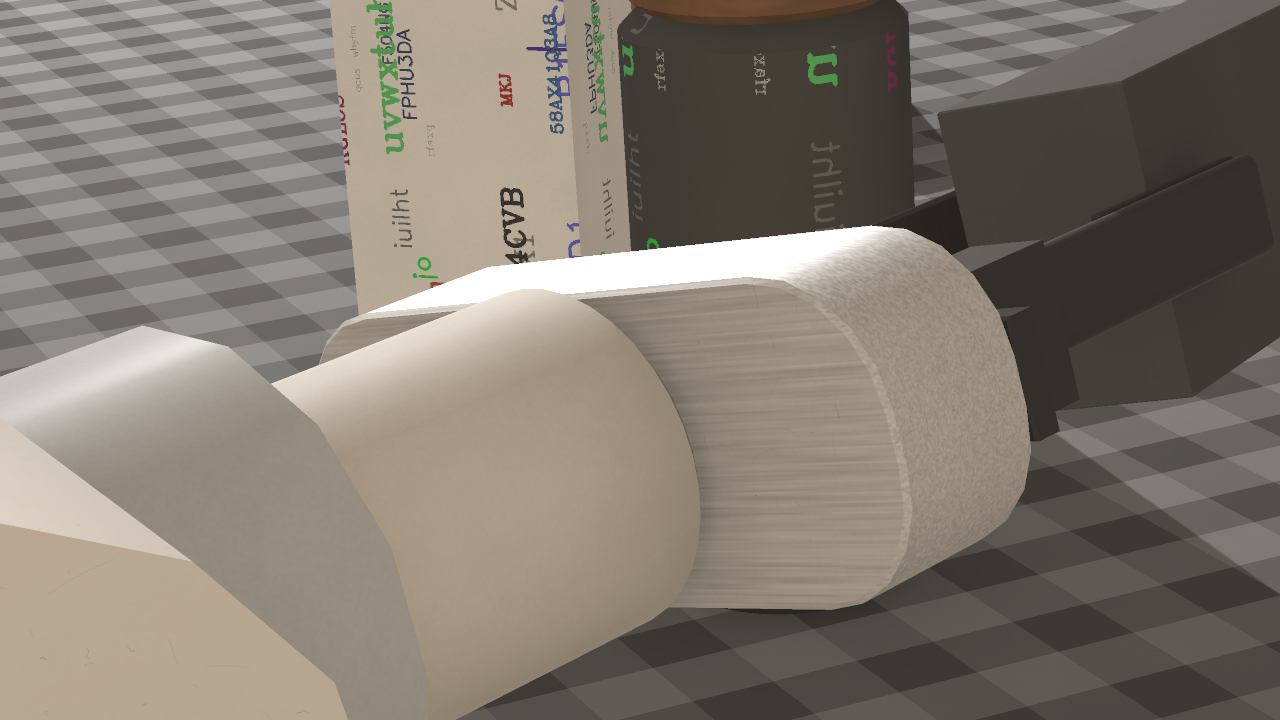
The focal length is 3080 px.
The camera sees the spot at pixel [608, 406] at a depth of 45.0 cm.
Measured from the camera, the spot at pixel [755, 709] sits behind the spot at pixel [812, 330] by 17.1 cm.
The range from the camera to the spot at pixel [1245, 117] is 56.9 cm.
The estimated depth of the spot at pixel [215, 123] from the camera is 110.4 cm.
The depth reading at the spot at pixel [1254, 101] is 57.3 cm.
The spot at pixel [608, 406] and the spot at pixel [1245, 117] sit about 17.4 cm from each other.
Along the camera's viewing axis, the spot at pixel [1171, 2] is 120.0 cm out.
